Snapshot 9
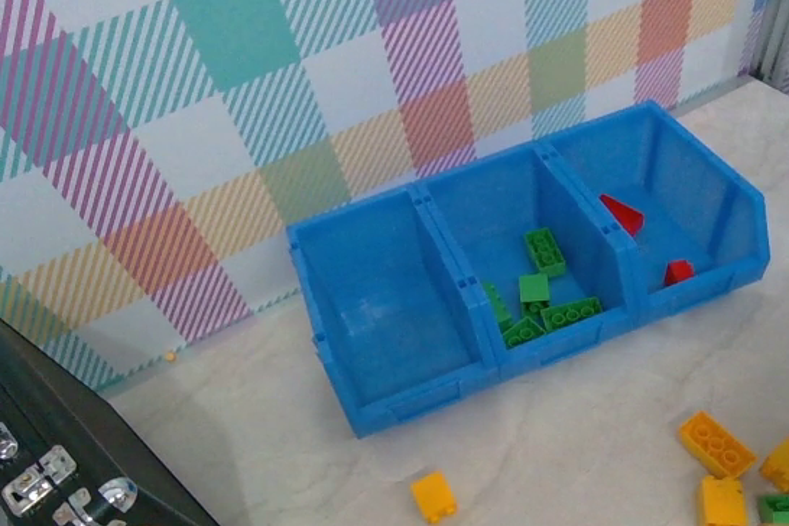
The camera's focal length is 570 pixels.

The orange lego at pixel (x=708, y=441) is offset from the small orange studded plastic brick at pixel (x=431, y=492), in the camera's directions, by 251 mm right, 46 mm up and 5 mm back.
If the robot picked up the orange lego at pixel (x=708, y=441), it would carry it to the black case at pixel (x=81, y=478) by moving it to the left in the frame.
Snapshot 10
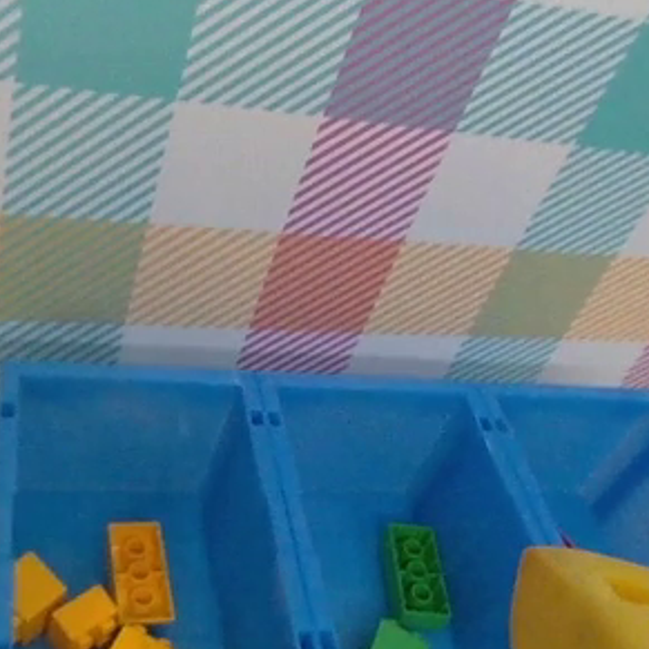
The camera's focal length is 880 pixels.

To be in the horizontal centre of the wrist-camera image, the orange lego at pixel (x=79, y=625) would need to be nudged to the right.
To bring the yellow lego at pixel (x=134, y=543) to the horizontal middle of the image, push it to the right.
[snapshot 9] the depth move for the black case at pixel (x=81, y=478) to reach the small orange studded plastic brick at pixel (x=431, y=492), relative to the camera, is farther
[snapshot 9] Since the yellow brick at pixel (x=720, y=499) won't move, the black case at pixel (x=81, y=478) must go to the right in the image to meet it.
